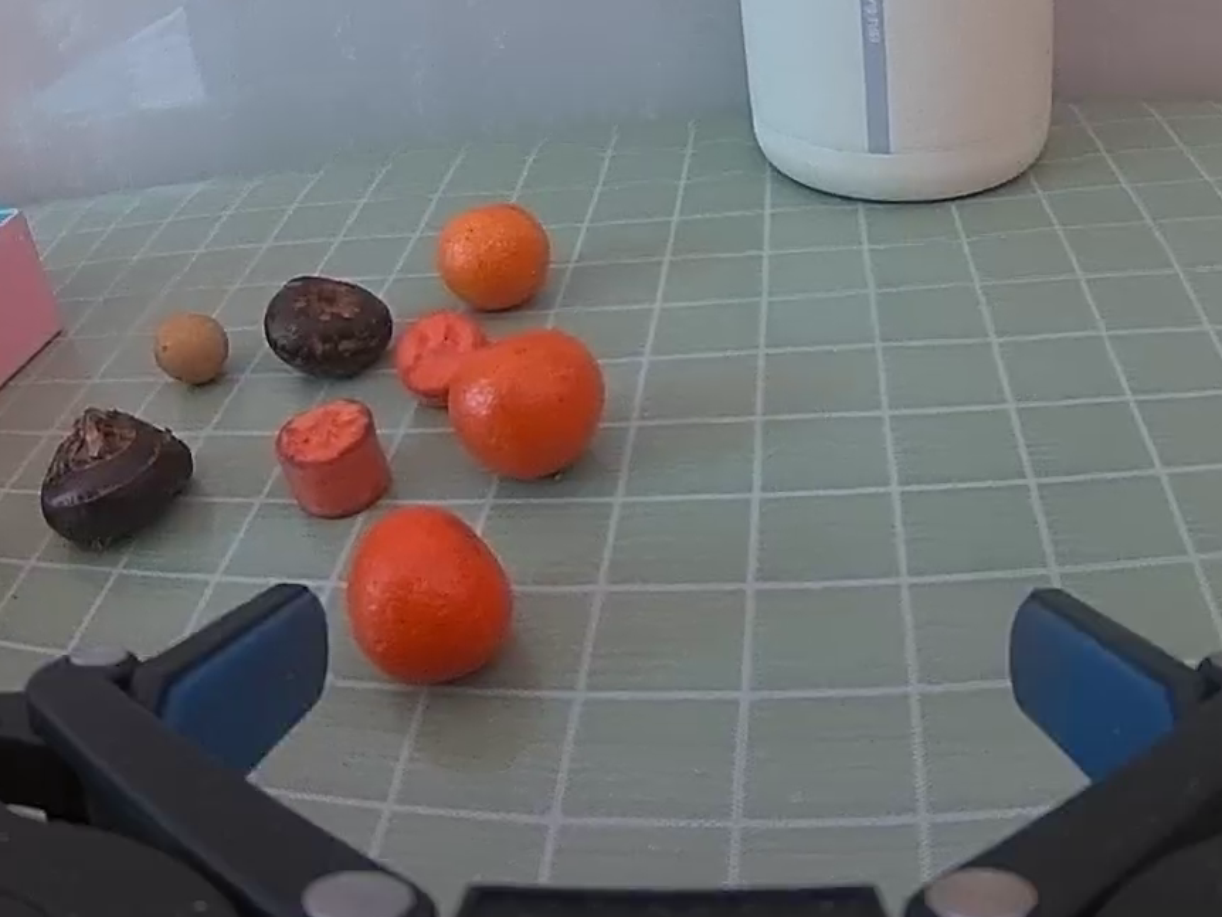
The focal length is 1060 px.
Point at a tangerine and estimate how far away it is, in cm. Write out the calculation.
Pixel: (430, 594)
Opposite edges: (384, 514), (466, 678)
Size in the image = √((466 − 384)² + (678 − 514)²) = 183 px
True size ≈ 4.2 cm
Depth = focal length × true size ÷ size in the image = 1060 × 4.2 ÷ 183 = 24.3 cm
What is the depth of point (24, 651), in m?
0.26
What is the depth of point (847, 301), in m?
0.37
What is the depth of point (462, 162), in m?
0.51
